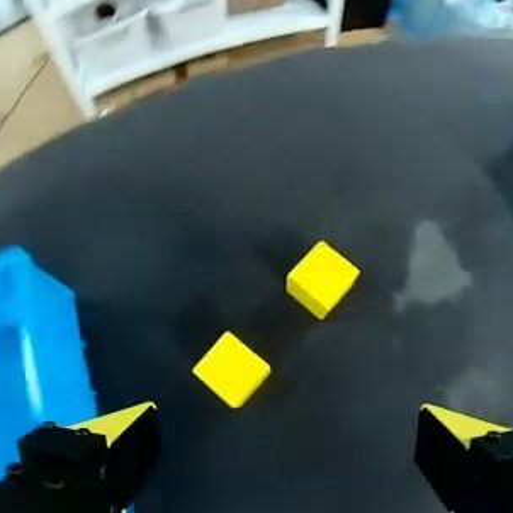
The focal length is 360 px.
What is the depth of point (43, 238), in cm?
23.9
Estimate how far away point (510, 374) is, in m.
0.21
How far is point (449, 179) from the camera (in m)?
0.27
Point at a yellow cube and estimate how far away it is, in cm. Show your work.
Location: (325, 276)
Edges: (301, 261), (341, 296)
Apparent span = sqrt((341 - 301)^2 + (296 - 261)^2) = 53 px
Actual span ≈ 3.0 cm
Depth = focal length * actual span / apparent span = 360 * 3.0 / 53 = 20.4 cm
